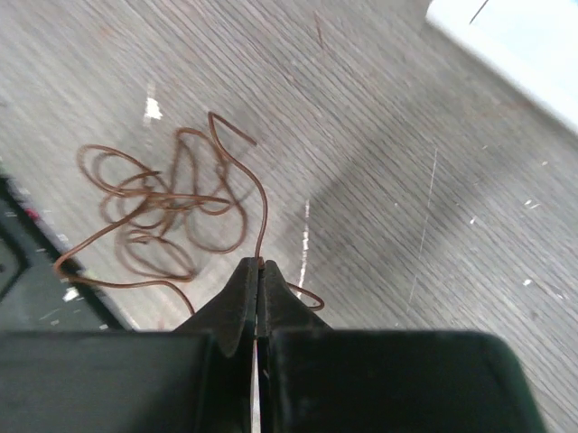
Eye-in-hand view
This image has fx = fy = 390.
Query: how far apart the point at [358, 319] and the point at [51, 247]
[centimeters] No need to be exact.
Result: 19
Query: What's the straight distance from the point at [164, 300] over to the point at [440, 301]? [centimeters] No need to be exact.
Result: 14
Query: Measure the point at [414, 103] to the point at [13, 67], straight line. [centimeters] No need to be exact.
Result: 23
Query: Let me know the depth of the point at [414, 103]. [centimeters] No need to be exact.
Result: 17
